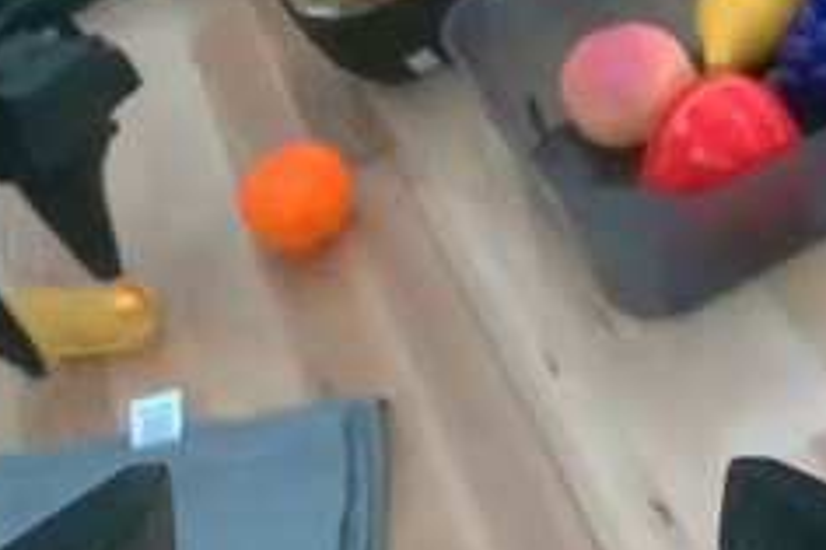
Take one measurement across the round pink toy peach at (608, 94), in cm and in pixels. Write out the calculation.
Physical size ≈ 5.0 cm
Edges: (582, 130), (657, 30)
Size in the image = √((657 − 582)² + (130 − 30)²) = 125 px
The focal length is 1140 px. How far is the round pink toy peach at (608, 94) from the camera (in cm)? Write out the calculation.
Depth = focal length × physical size / size in the image = 1140 × 5.0 / 125 = 45.6 cm
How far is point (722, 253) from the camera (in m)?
0.404
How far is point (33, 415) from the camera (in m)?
0.533
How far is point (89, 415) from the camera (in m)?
0.518
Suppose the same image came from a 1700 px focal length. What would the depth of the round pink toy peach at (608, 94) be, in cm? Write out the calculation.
Depth = focal length × physical size / size in the image = 1700 × 5.0 / 125 = 68.0 cm
